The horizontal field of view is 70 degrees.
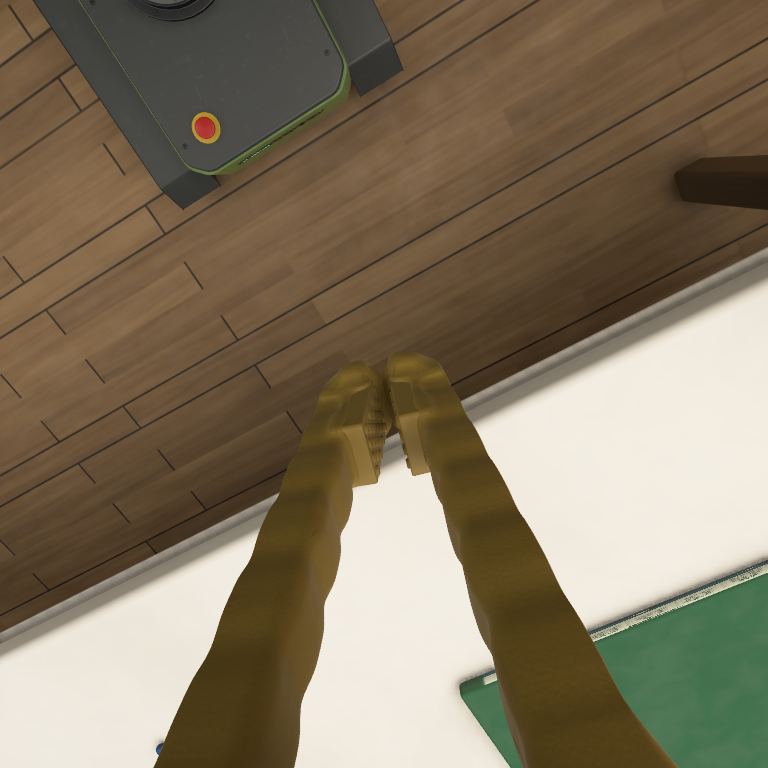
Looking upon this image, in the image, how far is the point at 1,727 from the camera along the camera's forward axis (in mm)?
714

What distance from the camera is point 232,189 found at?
1172mm

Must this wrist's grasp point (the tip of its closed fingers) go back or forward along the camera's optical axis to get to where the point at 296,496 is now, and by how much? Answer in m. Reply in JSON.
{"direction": "back", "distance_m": 0.059}

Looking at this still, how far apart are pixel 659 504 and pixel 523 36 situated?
37.13 inches

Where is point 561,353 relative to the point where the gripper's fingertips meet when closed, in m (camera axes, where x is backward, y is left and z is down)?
(-0.409, -0.189, -0.036)

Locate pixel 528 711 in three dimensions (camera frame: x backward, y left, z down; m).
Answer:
(-0.061, -0.016, 0.037)

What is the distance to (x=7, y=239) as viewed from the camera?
120.8cm

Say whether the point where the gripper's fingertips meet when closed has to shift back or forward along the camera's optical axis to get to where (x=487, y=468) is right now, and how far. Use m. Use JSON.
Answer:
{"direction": "back", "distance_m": 0.067}

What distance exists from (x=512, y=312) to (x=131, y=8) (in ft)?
2.992

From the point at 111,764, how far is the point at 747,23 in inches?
65.31

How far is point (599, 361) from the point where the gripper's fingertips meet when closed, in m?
0.426

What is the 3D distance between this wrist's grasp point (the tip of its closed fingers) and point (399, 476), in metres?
0.416

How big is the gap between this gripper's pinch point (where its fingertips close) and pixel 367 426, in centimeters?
3.5

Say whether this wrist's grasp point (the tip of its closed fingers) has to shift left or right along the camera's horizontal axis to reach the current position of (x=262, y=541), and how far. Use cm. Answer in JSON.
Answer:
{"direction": "left", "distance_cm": 2.4}

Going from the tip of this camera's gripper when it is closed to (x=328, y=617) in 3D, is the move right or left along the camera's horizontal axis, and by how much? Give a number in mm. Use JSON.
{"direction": "left", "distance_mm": 67}

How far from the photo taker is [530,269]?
123.5 cm

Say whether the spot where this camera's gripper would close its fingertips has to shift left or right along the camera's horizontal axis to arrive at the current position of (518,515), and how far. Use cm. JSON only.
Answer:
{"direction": "right", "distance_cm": 2.2}

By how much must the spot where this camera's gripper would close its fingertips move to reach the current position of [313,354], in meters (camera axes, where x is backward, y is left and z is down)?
(-1.133, 0.170, -0.074)

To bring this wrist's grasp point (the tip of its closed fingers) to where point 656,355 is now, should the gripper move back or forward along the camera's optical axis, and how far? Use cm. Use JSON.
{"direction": "forward", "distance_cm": 35.7}

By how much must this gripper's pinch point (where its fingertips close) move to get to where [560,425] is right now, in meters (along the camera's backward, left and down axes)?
(-0.384, -0.179, 0.039)
